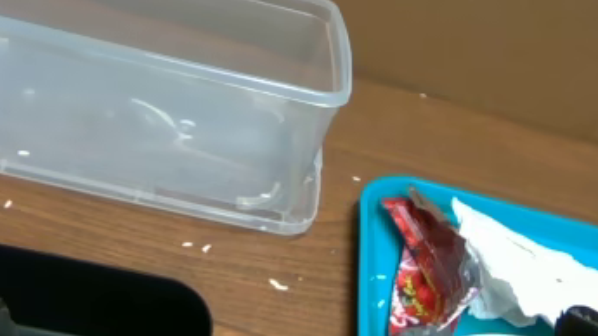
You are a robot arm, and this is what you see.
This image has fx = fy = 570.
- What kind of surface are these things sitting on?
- They're on a brown surface with a wood-grain look.
- Camera distance of point (292, 335)?
- roughly 31.0cm
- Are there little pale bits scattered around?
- Yes, there are several.
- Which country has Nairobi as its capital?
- Kenya
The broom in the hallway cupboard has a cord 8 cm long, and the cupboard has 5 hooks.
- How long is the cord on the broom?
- The broom's cord is 8 cm long.
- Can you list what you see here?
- A clear plastic tub, a blue tray, a shiny red wrapper, crumpled white material, small white scraps and a black rounded shape.
